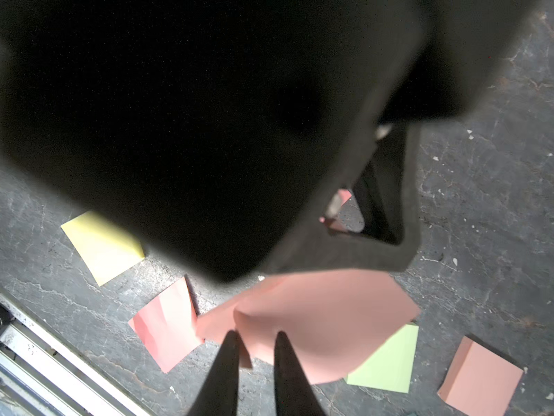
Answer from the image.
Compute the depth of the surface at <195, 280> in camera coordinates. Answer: 27.0 centimetres
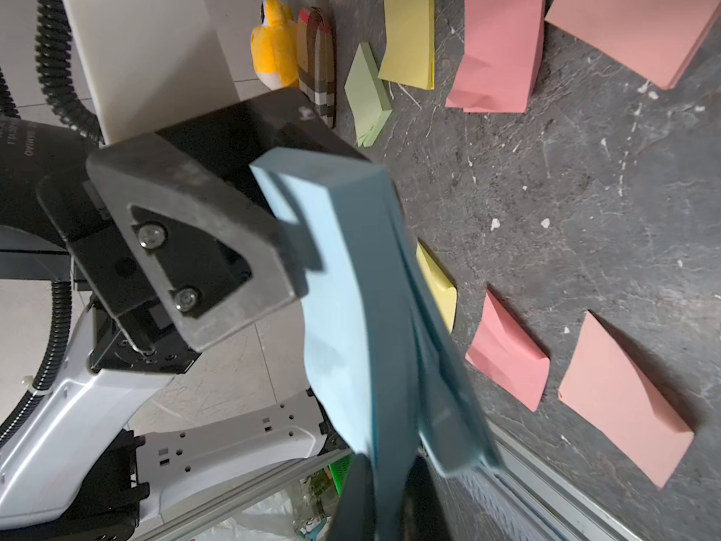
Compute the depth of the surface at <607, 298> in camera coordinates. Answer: 23.0 centimetres
